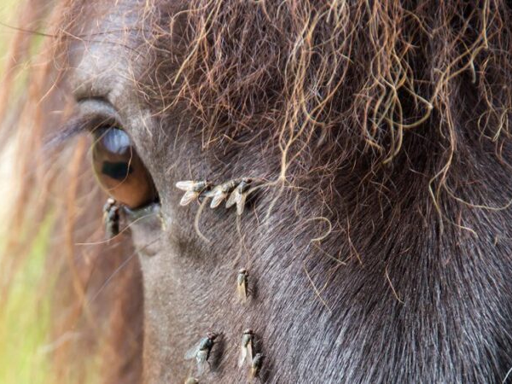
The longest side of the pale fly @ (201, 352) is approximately 1 centimeter.
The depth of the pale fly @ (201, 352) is 31 centimeters.
